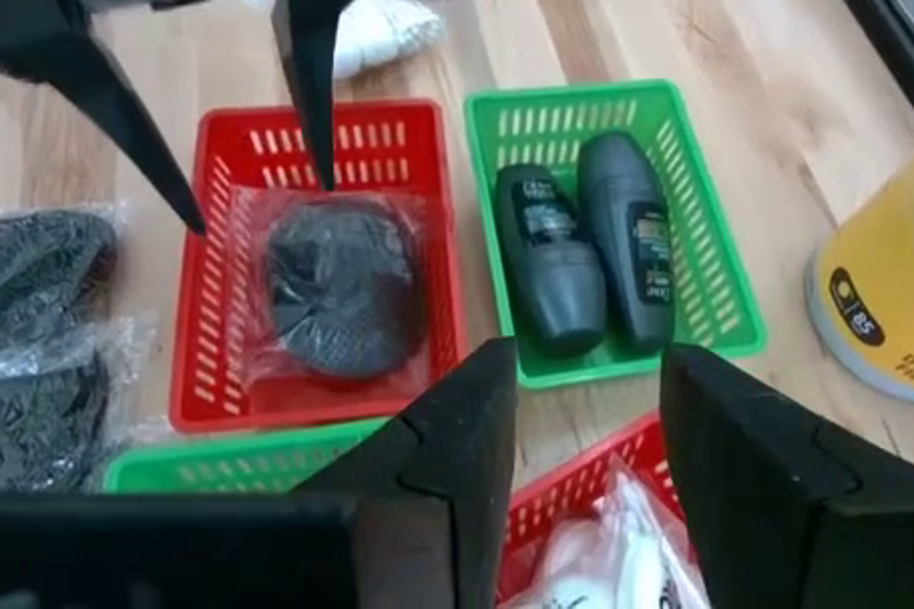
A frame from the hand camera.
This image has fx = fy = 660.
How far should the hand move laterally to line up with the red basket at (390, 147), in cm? left by 8.1 centimetres
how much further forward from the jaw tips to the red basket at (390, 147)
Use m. 0.236 metres
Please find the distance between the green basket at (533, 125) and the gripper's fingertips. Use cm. 25.2 centimetres
